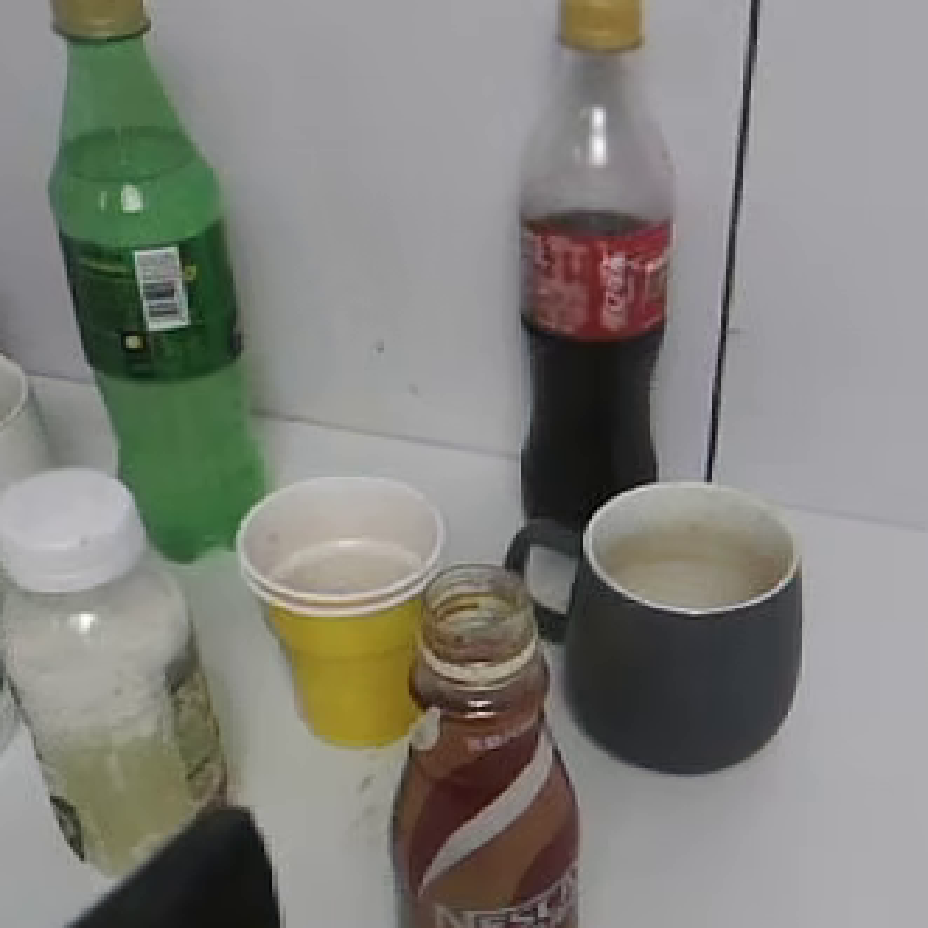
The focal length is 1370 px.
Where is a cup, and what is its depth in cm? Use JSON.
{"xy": [679, 632], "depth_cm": 46.5}
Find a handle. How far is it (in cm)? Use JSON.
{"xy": [548, 534], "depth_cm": 51.9}
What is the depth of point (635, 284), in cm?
52.3
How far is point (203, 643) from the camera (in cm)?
55.9
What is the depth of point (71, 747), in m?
0.42
